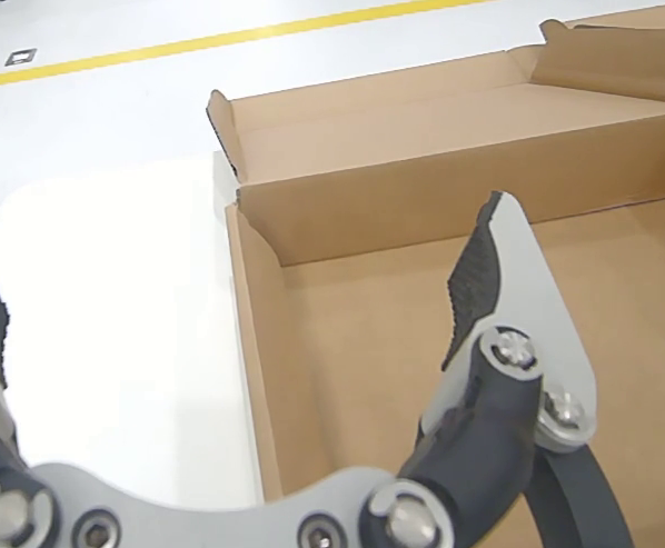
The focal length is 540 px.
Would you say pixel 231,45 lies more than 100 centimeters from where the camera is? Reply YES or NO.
YES.
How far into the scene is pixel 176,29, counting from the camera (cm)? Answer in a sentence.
The distance from the camera to pixel 176,29 comes out to 205.5 centimeters.
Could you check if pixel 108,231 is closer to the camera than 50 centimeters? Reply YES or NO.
YES.
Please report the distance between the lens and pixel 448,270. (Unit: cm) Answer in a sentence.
Seen from the camera, pixel 448,270 lies at a depth of 37.9 centimeters.
